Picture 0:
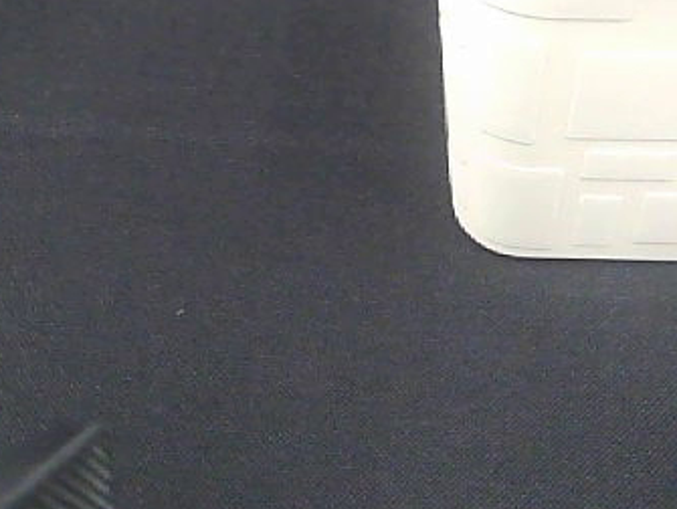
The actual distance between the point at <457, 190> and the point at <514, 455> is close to 4.0 inches.
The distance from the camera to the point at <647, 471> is 13.5 inches.
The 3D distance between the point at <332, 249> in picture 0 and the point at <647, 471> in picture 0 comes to 5.9 inches.
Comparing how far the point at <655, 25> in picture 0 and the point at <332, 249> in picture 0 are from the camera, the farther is the point at <332, 249> in picture 0.
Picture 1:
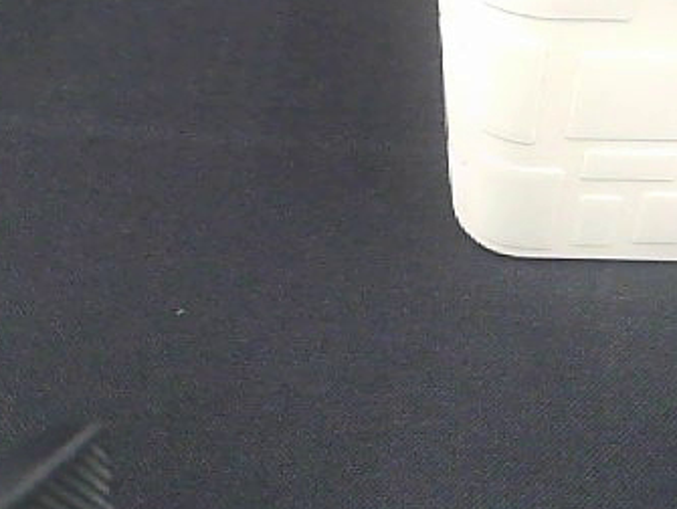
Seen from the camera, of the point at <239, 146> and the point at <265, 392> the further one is the point at <239, 146>.
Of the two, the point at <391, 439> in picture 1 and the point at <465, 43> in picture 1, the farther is the point at <391, 439> in picture 1.
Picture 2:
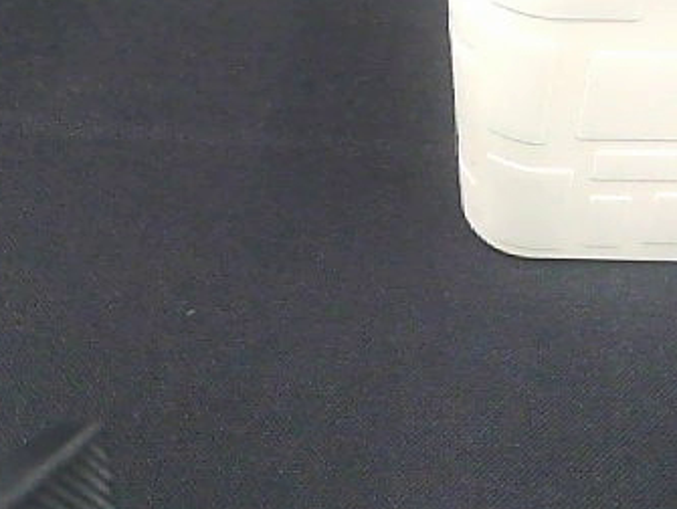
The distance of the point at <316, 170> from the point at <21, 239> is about 4.7 inches.
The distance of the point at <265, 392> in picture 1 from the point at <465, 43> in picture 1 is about 5.8 inches.
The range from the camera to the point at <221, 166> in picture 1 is 17.3 inches.
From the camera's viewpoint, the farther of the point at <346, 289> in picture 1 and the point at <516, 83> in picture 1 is the point at <346, 289> in picture 1.
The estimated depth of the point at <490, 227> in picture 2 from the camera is 15.0 inches.
